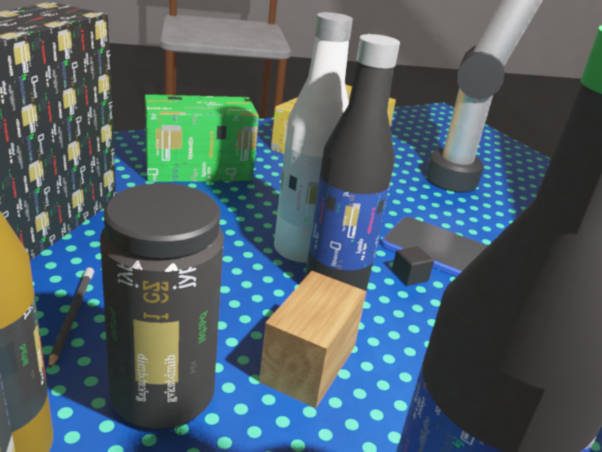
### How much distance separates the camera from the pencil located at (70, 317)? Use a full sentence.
The distance between the lens and the pencil located at (70, 317) is 47.8 centimetres.

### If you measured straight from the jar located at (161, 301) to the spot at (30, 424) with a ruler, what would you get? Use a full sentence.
Between the jar located at (161, 301) and the spot at (30, 424), the distance is 10.7 centimetres.

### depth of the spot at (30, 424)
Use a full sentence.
The camera's distance to the spot at (30, 424) comes out to 35.1 centimetres.

